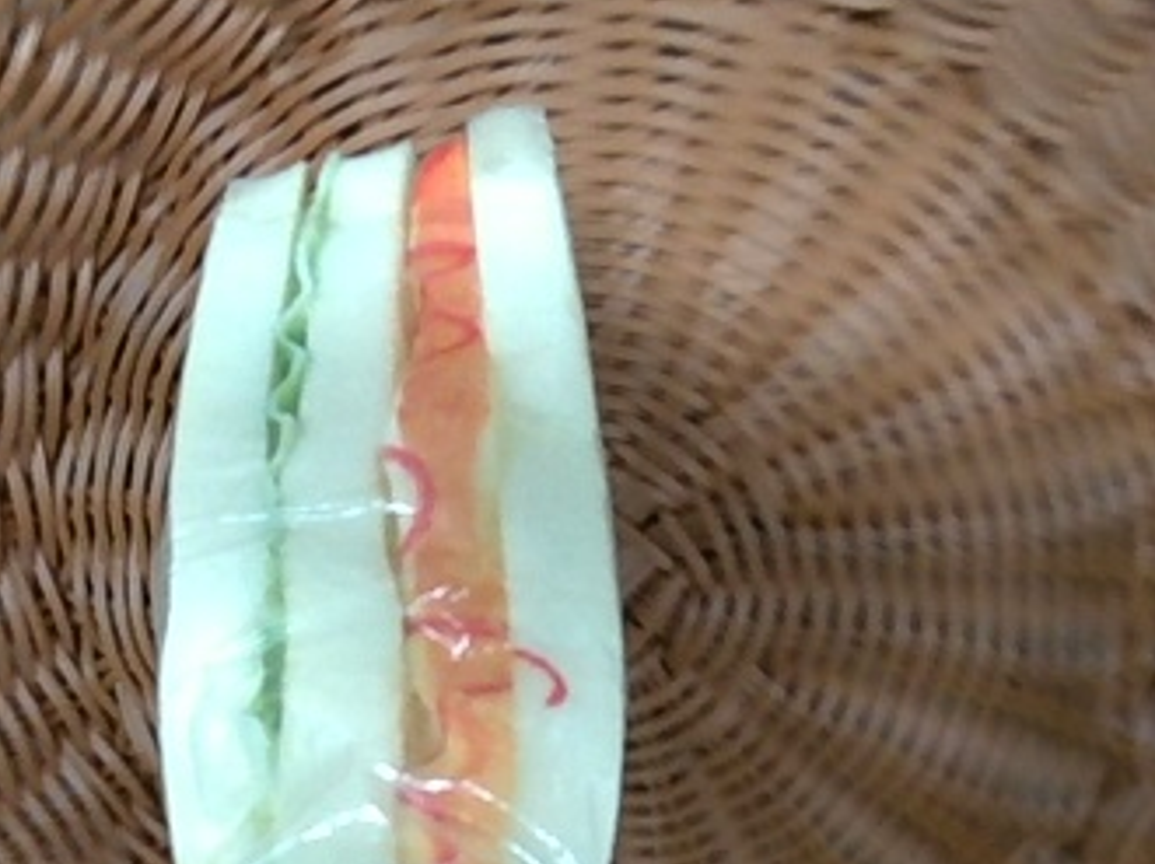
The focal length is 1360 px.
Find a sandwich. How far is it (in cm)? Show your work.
Pixel: (393, 641)
Opposite edges: (162, 757), (621, 757)
Size in pixels = 621 - 162 = 459 px
True size ≈ 4.5 cm
Depth = focal length · true size / size in pixels = 1360 · 4.5 / 459 = 13.3 cm
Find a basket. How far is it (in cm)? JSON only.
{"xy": [1016, 432], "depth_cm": 24.3}
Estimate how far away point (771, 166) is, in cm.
23.9
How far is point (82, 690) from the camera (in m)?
0.292
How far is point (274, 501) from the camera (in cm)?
14.4
